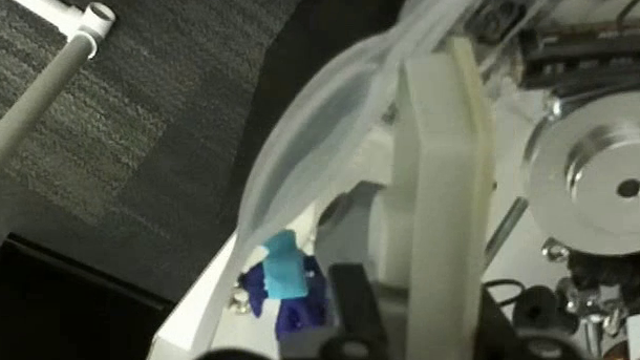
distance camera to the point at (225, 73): 115.2 cm
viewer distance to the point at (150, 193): 124.9 cm
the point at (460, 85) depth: 15.3 cm
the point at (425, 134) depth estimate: 14.0 cm
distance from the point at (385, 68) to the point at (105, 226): 119.6 cm
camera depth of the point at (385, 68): 15.1 cm
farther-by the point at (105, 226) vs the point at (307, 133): 112.1 cm
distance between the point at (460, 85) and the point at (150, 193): 113.9 cm
